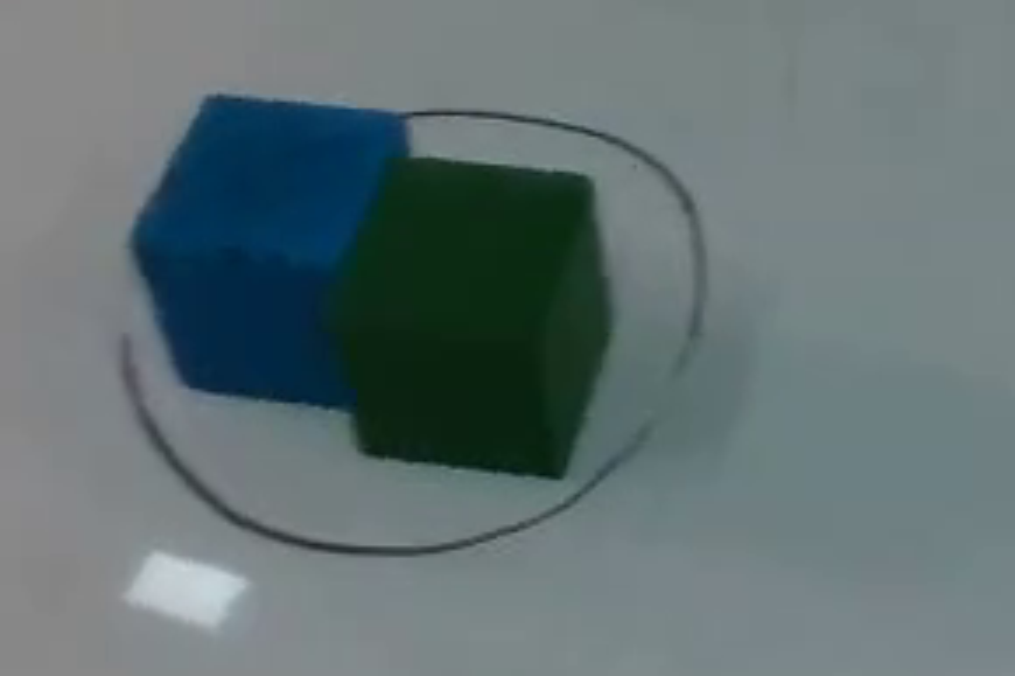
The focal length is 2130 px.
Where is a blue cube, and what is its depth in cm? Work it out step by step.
Pixel: (239, 239)
Endpoints: (222, 395), (291, 101)
Span in pixels = √((291 - 222)² + (395 - 101)²) = 302 px
Physical span ≈ 7.1 cm
Distance from the camera = focal length × physical span / span in pixels = 2130 × 7.1 / 302 = 50.1 cm
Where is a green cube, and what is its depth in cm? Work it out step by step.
Pixel: (467, 316)
Endpoints: (452, 462), (485, 166)
Span in pixels = √((485 - 452)² + (462 - 166)²) = 298 px
Physical span ≈ 6.8 cm
Distance from the camera = focal length × physical span / span in pixels = 2130 × 6.8 / 298 = 48.6 cm
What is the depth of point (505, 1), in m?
0.61
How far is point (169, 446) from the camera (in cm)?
50.4
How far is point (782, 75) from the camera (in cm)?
58.1
